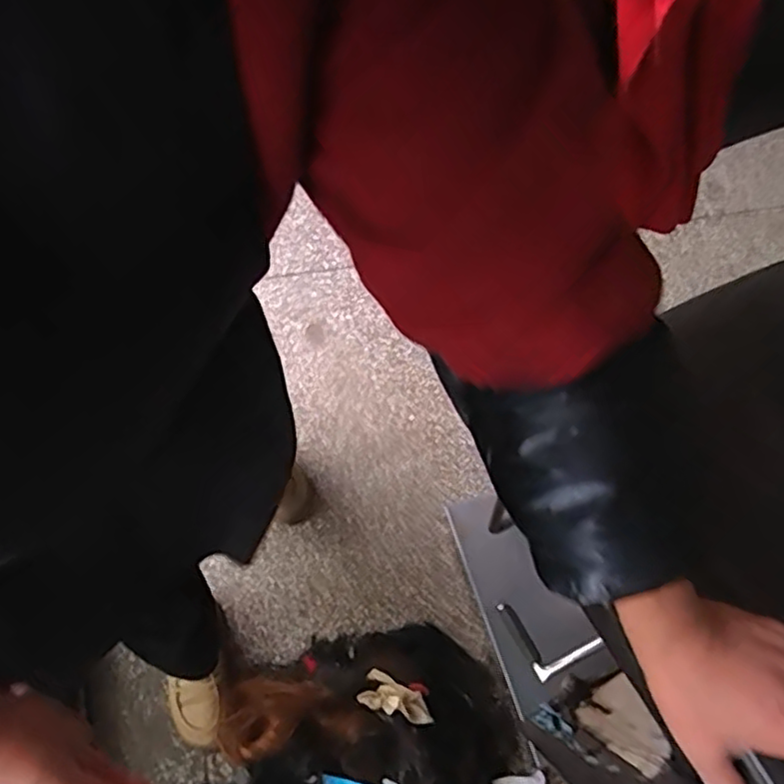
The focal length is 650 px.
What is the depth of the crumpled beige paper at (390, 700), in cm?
100.1
